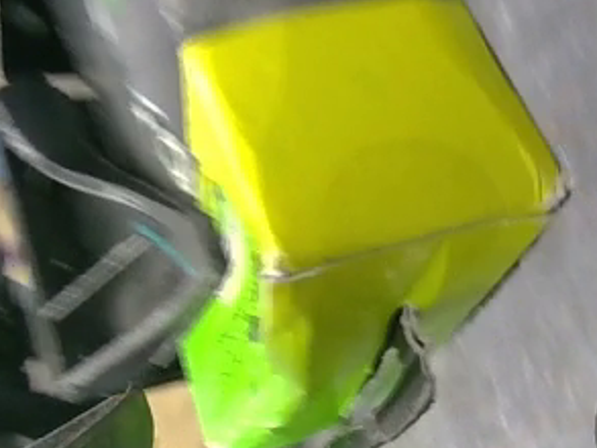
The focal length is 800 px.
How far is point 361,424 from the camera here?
159 millimetres

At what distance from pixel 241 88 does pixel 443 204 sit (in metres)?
0.037

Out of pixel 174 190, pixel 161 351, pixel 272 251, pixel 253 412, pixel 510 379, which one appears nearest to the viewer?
pixel 272 251

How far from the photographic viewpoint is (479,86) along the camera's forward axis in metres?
0.136

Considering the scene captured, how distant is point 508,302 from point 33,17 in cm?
25.8

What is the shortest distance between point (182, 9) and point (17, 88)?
12.9 centimetres

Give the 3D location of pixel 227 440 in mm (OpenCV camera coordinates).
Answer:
(-17, 52, 190)

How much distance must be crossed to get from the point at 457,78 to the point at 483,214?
0.025 metres

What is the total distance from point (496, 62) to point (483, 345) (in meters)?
0.301

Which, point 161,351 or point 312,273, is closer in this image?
point 312,273

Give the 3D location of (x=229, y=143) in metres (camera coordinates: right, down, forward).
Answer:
(-0.010, -0.012, 0.128)

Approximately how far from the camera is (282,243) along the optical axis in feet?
0.391

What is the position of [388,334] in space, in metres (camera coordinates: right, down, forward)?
(0.017, 0.021, 0.145)

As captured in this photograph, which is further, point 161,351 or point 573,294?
point 573,294

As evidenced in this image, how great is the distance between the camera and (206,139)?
136mm

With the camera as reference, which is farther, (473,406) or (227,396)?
(473,406)

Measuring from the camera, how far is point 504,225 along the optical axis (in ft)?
0.422

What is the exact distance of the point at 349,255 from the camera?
120mm

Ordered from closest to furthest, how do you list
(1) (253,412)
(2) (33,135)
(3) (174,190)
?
(1) (253,412) < (3) (174,190) < (2) (33,135)

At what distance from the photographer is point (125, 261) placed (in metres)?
0.218

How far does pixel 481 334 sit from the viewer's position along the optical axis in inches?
16.76

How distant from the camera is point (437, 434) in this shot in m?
0.457

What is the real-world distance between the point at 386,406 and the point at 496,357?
27.8cm
